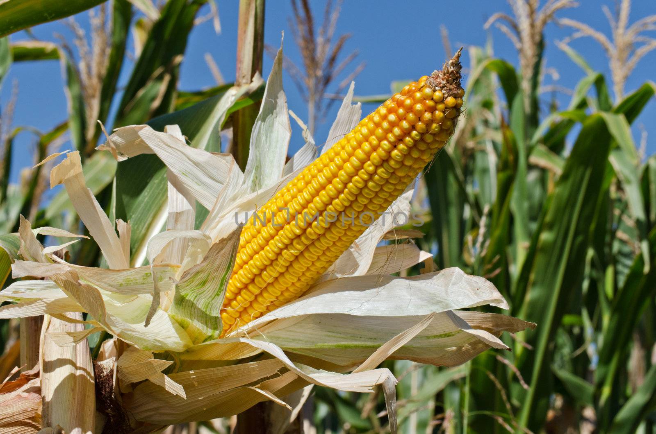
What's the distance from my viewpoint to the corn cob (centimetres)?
It's roughly 37.1 cm from the lens.
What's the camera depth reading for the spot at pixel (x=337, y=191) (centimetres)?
It's 37.0 cm away.
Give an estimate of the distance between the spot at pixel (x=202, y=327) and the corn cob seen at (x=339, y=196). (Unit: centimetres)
9.5 cm
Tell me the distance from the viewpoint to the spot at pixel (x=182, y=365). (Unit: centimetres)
I'd estimate 37.8 cm.
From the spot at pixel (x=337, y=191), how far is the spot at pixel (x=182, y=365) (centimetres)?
I'd say 12.2 cm.
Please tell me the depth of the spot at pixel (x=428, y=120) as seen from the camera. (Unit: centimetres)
The spot at pixel (x=428, y=120) sits about 34.6 cm away.
